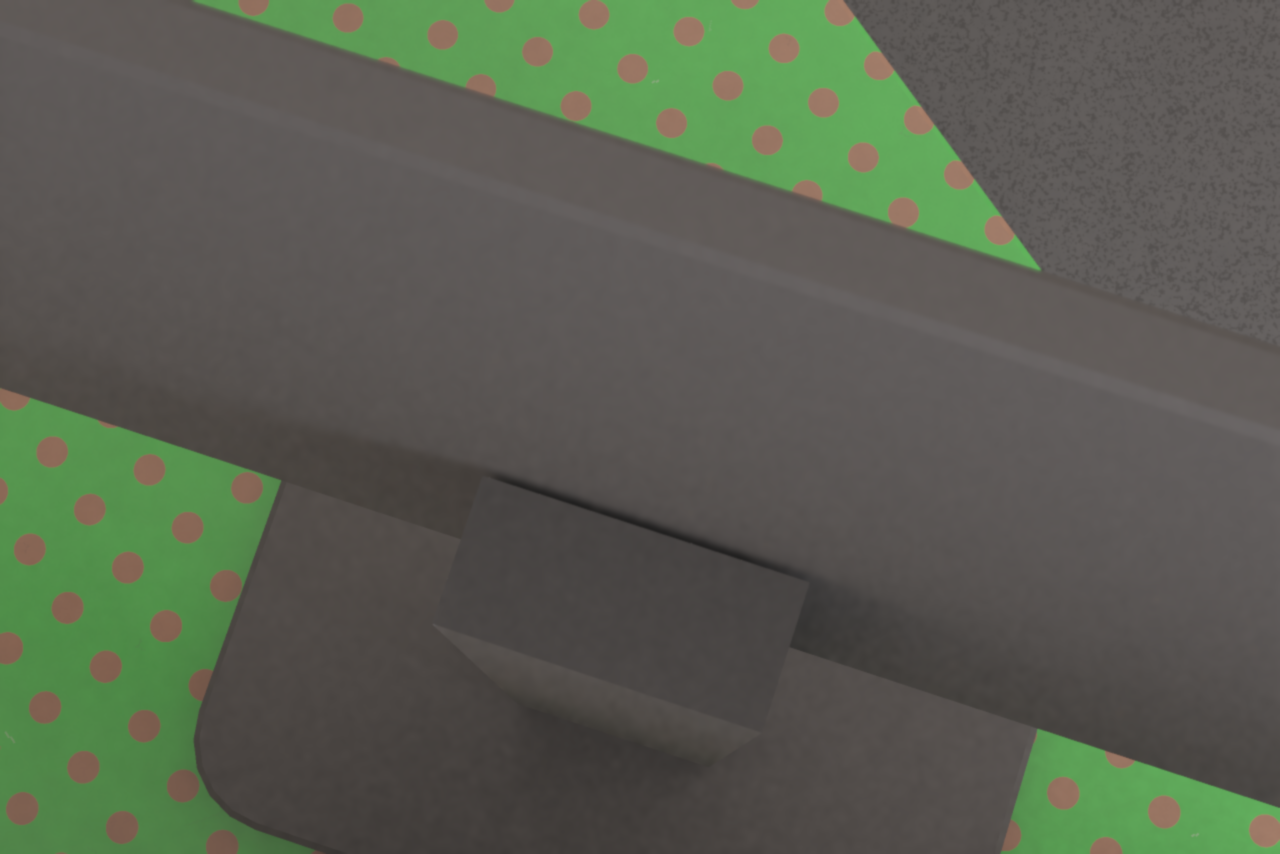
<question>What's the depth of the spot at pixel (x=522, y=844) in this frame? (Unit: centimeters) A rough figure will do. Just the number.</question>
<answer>63</answer>
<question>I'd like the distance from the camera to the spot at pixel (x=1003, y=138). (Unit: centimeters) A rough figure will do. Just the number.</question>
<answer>140</answer>
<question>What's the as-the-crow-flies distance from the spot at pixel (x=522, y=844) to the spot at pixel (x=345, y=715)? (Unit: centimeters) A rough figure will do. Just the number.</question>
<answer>6</answer>
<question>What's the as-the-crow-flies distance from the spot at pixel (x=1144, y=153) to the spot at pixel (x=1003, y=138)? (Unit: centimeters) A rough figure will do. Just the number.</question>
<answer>9</answer>
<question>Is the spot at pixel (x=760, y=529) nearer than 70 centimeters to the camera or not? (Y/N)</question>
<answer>Y.</answer>
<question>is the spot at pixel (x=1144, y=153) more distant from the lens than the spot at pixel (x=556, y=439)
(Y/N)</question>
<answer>Y.</answer>
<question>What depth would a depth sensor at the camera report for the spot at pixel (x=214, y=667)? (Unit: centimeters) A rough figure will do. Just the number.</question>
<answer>64</answer>
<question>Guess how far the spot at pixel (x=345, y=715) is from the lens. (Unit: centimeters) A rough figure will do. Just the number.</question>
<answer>63</answer>
